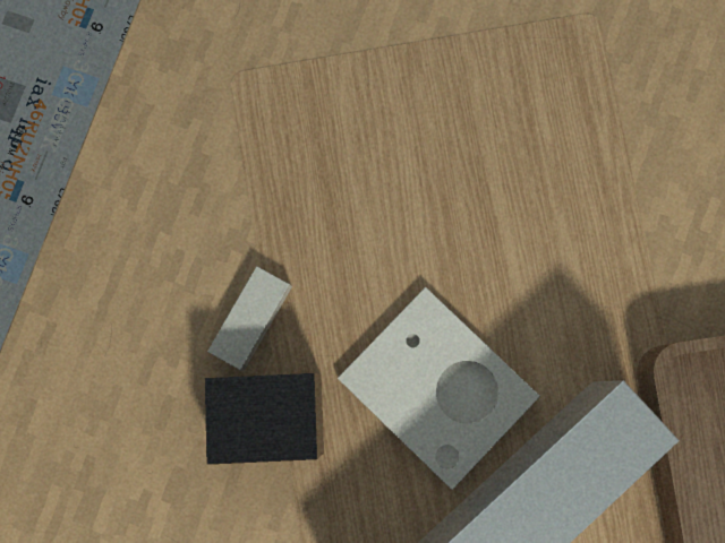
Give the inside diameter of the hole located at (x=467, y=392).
Approx. 5 centimeters

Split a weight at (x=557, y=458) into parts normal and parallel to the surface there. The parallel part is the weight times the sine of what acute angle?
Approx. 0 deg

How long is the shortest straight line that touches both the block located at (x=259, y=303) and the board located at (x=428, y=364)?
Approx. 7 centimeters

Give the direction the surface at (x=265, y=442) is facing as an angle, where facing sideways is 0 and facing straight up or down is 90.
Approx. 90 deg

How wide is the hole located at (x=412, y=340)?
Approx. 1 centimeter

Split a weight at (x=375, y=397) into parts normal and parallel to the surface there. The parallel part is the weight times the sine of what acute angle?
Approx. 0 deg

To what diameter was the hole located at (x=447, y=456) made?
Approx. 2 centimeters

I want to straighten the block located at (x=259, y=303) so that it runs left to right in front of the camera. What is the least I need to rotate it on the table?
Approx. 61 deg

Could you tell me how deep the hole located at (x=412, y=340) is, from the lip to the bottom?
Approx. 1 centimeter

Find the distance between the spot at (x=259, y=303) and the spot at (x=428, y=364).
Approx. 14 centimeters

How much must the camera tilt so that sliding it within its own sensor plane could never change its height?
Approx. 7 deg

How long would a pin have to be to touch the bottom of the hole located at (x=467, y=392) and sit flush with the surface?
Approx. 1 centimeter

